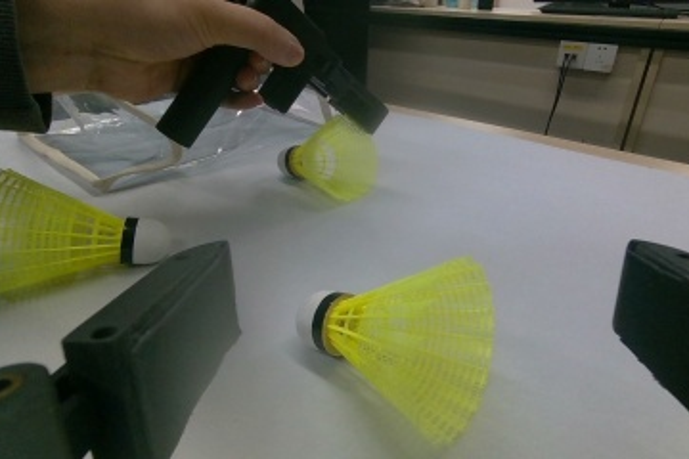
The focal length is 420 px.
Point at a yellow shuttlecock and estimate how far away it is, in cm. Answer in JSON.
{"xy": [376, 331], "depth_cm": 15.1}
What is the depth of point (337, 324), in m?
0.167
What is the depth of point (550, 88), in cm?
145.9
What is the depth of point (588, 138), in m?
1.451
